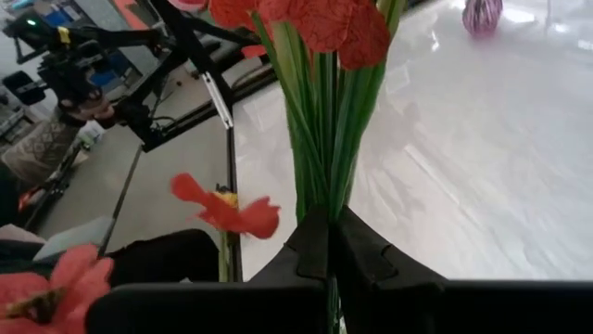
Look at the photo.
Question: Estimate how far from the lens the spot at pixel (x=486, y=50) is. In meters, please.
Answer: 0.525 metres

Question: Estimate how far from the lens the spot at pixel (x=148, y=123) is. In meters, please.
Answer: 0.799 metres

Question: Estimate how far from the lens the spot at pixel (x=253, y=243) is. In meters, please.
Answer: 0.435 metres

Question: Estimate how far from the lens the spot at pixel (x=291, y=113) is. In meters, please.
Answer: 0.102 metres

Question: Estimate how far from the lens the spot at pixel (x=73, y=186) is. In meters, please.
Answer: 3.405 metres

